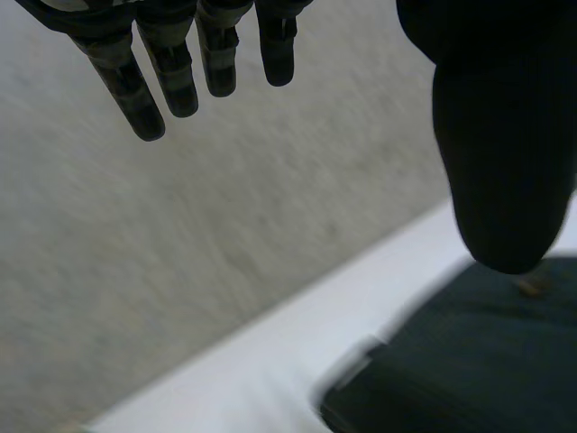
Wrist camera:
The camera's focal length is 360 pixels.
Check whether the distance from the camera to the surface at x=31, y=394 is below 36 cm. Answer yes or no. no
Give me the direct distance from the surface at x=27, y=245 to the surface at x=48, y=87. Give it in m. 0.231 m
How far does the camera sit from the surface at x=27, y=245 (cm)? 49.5 cm
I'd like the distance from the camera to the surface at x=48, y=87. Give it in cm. 51.3 cm
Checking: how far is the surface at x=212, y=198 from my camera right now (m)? 0.592 m
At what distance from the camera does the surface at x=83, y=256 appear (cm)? 52.0 cm
